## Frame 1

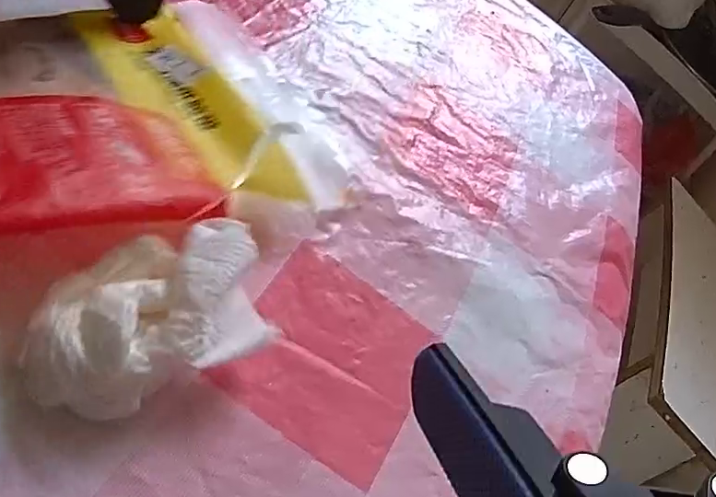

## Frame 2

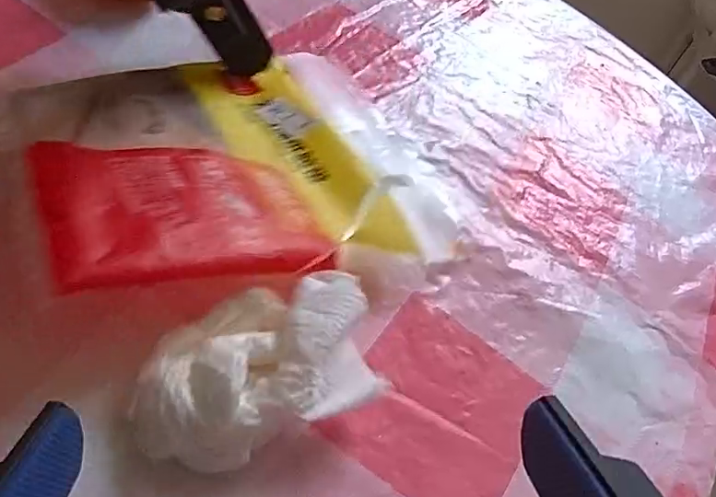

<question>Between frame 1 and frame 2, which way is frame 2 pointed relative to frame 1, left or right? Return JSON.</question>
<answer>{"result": "left"}</answer>
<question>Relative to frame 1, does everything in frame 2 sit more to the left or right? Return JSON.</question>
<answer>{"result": "right"}</answer>
